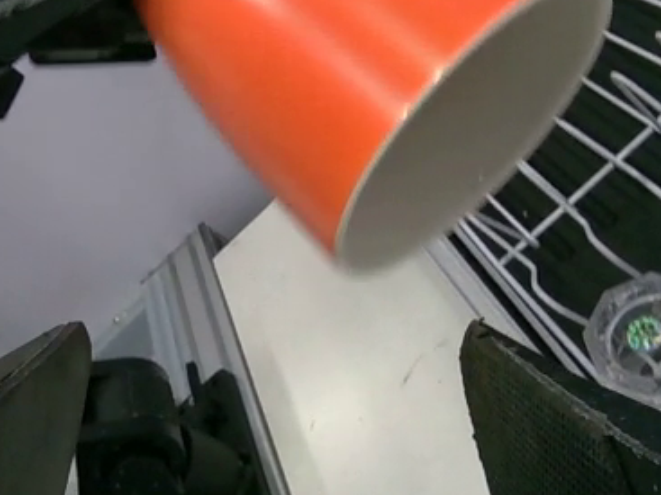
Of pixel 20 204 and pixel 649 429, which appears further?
pixel 20 204

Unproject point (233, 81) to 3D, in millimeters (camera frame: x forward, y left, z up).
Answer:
(153, 21, 36)

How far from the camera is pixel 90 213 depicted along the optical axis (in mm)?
671

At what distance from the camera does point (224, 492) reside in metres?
0.48

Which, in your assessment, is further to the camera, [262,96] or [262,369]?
[262,369]

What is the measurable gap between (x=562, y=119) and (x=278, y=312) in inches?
10.72

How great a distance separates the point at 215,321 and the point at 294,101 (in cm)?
50.5

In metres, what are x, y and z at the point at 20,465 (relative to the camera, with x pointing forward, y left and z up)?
(0.112, 0.050, -0.036)

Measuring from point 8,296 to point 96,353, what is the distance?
110 millimetres

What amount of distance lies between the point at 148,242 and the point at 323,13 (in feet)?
1.99

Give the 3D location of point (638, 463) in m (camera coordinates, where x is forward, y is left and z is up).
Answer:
(0.082, -0.034, -0.024)

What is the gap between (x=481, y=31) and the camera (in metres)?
0.13

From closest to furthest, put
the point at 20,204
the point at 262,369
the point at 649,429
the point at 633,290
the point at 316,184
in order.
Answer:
the point at 649,429 → the point at 316,184 → the point at 633,290 → the point at 262,369 → the point at 20,204

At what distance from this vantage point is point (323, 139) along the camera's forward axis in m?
0.14

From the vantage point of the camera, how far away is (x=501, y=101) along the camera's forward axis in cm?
16.5

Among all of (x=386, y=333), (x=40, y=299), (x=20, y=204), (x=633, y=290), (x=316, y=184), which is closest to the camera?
(x=316, y=184)

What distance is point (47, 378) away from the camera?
0.410 ft

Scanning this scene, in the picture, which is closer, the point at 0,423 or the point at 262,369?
the point at 0,423

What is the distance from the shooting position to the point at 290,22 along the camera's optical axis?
141mm

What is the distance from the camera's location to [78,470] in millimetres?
409

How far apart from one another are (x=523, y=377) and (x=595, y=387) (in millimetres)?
12

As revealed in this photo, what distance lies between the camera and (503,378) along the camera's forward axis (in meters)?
0.13

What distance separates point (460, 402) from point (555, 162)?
0.512ft
